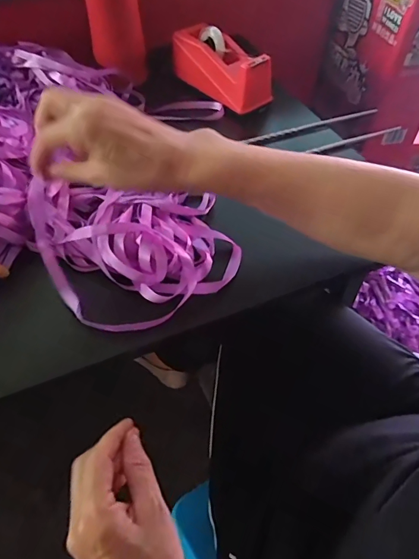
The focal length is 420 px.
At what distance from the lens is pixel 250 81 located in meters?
0.523

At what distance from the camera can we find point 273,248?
48.4 centimetres

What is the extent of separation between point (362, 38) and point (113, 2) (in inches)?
16.83

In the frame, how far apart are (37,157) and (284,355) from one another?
366 millimetres

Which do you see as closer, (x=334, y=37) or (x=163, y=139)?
(x=163, y=139)

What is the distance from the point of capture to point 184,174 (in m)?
0.314

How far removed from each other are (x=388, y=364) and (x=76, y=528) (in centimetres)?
39.1

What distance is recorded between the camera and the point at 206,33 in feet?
1.791

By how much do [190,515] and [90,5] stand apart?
67.5cm

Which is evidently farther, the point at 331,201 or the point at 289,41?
the point at 289,41

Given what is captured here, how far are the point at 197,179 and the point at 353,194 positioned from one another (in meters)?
0.120

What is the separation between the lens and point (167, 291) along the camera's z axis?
1.238ft

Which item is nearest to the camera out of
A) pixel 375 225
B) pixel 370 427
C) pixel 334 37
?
pixel 375 225

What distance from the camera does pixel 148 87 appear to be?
714 mm

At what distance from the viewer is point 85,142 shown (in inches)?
11.87

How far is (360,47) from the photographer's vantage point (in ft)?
2.339

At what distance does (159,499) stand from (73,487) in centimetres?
6.3

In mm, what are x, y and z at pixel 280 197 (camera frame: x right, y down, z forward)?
(55, -66, 330)

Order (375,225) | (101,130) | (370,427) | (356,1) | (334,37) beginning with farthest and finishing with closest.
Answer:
(334,37) → (356,1) → (370,427) → (375,225) → (101,130)

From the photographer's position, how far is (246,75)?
51.7cm

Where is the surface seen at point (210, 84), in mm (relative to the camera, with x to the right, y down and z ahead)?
(1, -271, 564)

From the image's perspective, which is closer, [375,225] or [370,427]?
[375,225]

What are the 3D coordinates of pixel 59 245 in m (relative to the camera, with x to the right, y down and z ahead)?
(-0.136, -0.033, 0.378)
